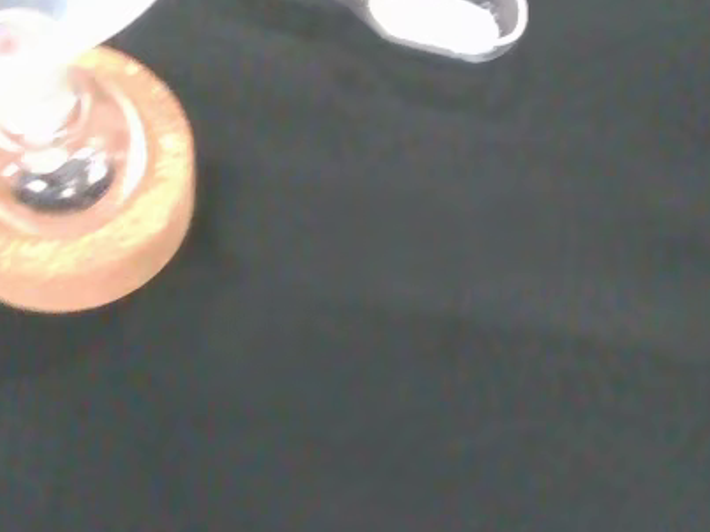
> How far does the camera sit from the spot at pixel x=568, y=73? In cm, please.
39.9cm.
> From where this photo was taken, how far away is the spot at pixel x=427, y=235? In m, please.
0.369m.
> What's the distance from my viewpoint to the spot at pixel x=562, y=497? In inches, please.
13.5in.
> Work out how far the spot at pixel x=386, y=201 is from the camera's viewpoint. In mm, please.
372mm.
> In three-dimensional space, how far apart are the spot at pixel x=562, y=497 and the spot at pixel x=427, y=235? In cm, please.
9.9cm.
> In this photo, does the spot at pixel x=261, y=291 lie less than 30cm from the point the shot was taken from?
No.
